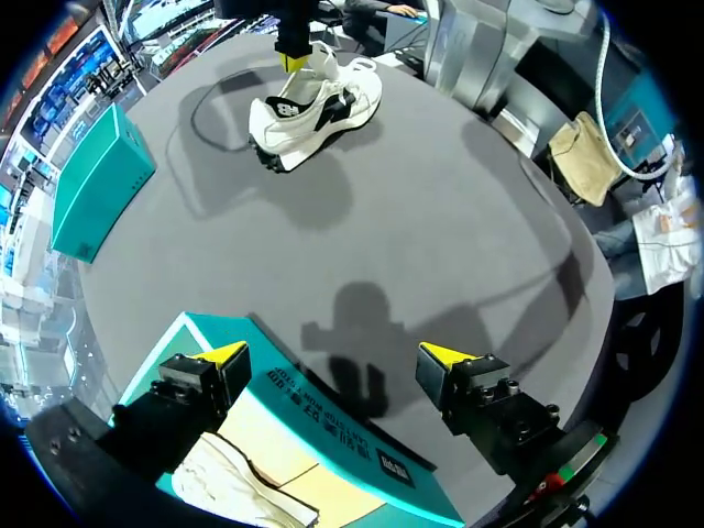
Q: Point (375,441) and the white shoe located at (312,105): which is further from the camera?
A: the white shoe located at (312,105)
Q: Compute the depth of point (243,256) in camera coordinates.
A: 312 mm
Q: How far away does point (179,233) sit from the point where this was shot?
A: 322 mm
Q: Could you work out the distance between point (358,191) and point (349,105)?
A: 156 mm
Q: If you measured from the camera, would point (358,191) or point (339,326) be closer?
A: point (339,326)
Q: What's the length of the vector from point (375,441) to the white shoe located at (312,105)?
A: 457 mm
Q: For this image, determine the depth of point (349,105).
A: 320 mm
